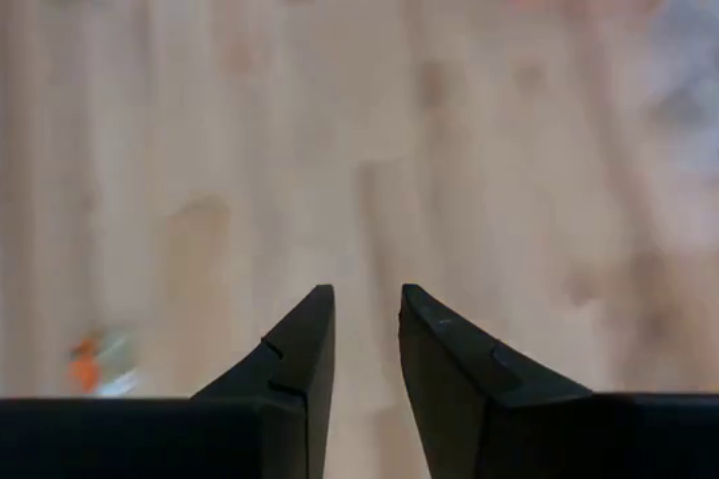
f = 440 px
1. What left-right shift would put the TCP in line with the blurred orange-and-white trinket at pixel [96, 362]?
15.6 cm to the left or so.
2. Tell me how much farther the gripper must advance to line up with the blurred orange-and-white trinket at pixel [96, 362].
That'd be 12.4 cm.
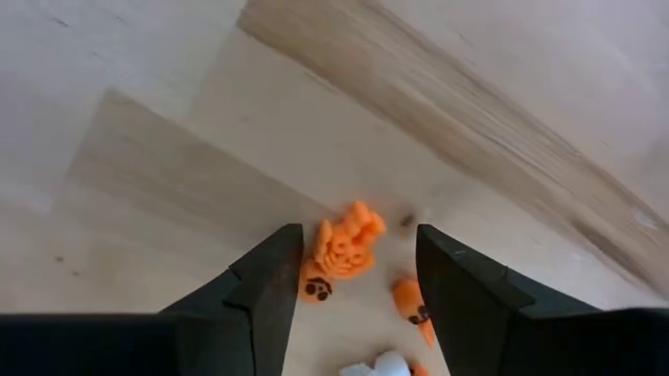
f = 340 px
3. What left-right shift would put the TCP in line with the orange trinket at pixel [341, 249]?
0.8 cm to the left or so.
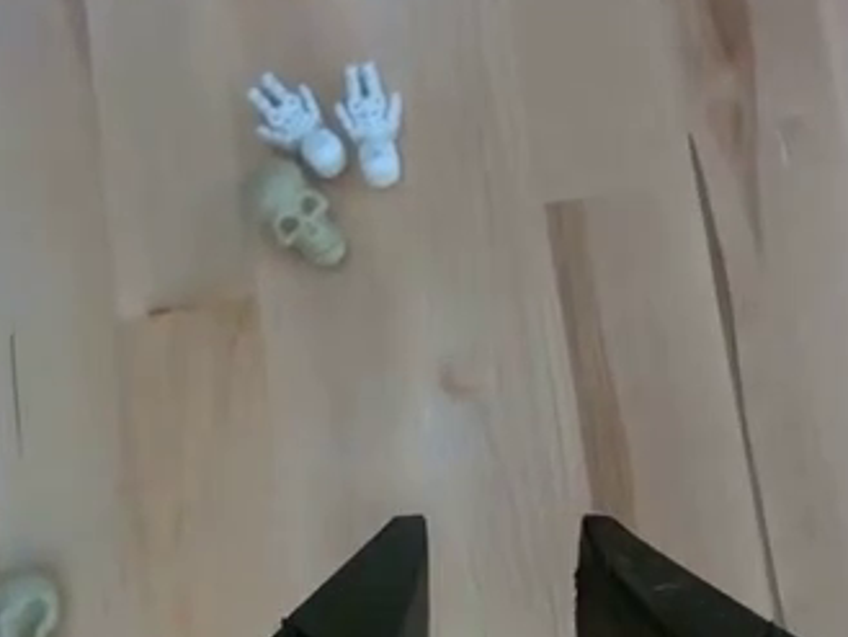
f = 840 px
4. What left-right shift would put the TCP in line with the small skull at pixel [302, 217]?
4.9 cm to the left or so.
